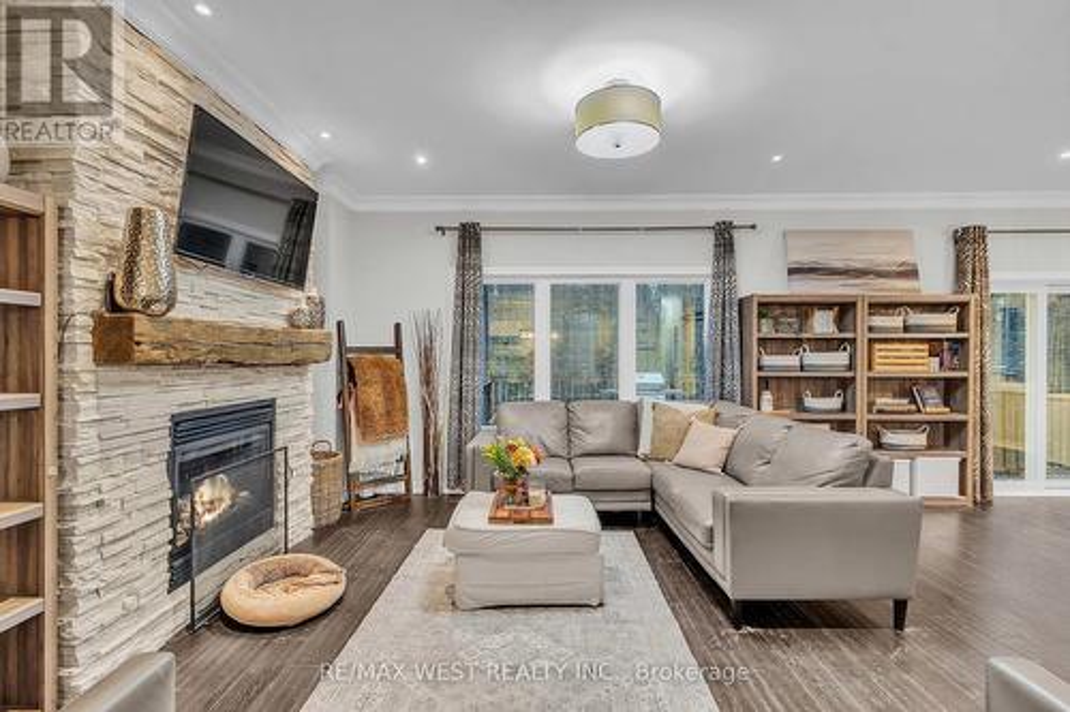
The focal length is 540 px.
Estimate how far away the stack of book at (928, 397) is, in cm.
480.1
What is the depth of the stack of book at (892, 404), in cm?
474.6
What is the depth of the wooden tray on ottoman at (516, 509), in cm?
278.4
